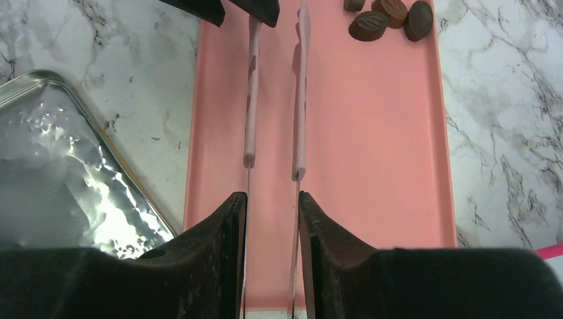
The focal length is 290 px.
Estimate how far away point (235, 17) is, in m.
0.260
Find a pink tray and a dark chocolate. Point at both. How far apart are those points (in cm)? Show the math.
Pink tray: at (376, 181), depth ~ 24.9 cm
Dark chocolate: at (368, 26), depth ~ 26.3 cm
Offset across the image ~ 14.1 cm
Depth offset = 26.3 - 24.9 = 1.4 cm
Total distance = sqrt(offset across the image**2 + depth offset**2) = sqrt(14.1**2 + 1.4**2) = 14.2 cm
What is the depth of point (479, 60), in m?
0.295
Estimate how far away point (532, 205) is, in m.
0.271
